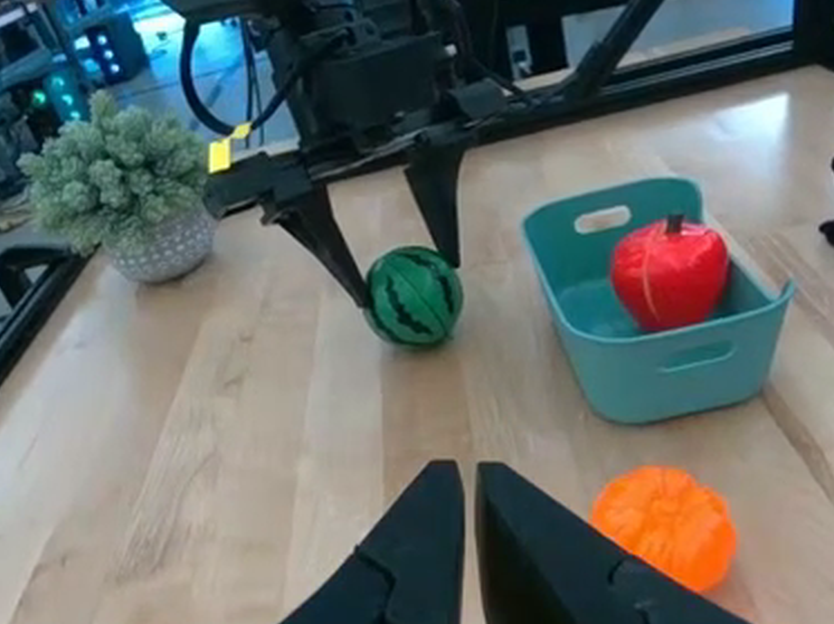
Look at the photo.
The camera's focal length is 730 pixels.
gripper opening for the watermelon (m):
0.054
